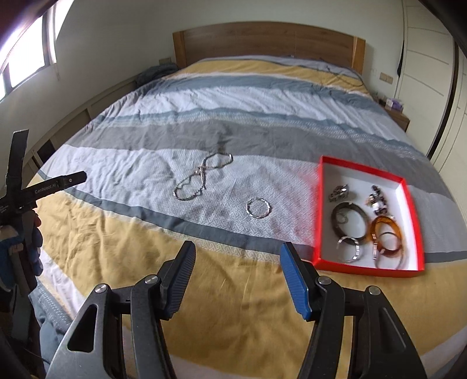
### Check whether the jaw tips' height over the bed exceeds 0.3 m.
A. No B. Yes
A

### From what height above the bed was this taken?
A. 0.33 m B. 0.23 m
B

